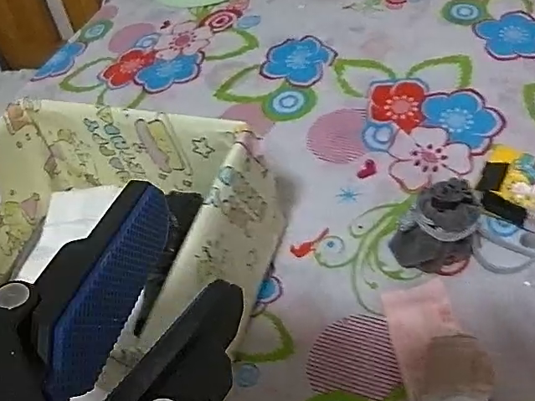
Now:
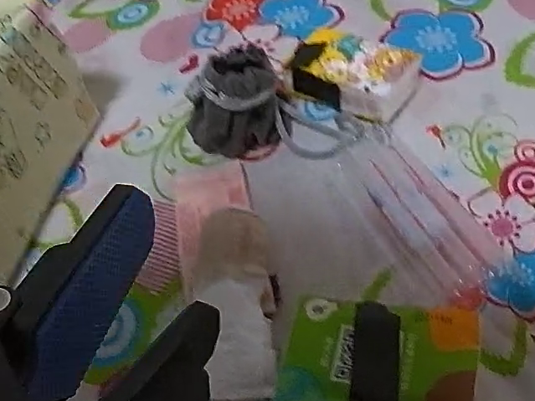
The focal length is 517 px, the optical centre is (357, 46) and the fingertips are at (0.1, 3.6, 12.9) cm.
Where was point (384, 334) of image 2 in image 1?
out of view
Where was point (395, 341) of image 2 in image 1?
out of view
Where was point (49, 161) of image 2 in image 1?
[254, 280]
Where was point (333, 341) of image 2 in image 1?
out of view
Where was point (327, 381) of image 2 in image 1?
out of view
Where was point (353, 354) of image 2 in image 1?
out of view
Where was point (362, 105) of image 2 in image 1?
out of view
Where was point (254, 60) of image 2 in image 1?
[468, 198]
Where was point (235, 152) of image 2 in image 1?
[434, 269]
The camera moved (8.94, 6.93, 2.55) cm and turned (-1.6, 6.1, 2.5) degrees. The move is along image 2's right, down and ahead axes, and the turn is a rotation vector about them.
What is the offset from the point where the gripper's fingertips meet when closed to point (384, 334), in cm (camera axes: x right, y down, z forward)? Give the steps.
Match in image 1: out of view, so can't triangulate
Estimated depth ≈ 17.0 cm
Right of the camera ≈ 1.0 cm
Down from the camera ≈ 10.6 cm
Offset = (right, down, depth) − fingertips = (1.0, 10.6, 17.0) − (0.1, 3.6, 12.9) = (0.9, 7.0, 4.1) cm
Is that point where the fingertips would close? no
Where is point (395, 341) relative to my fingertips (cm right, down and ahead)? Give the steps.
Match in image 1: out of view, so can't triangulate
Estimated depth ≈ 16.7 cm
Right of the camera ≈ 1.4 cm
Down from the camera ≈ 10.8 cm
Offset = (right, down, depth) − fingertips = (1.4, 10.8, 16.7) − (0.1, 3.6, 12.9) = (1.3, 7.2, 3.8) cm
Is that point where the fingertips would close? no
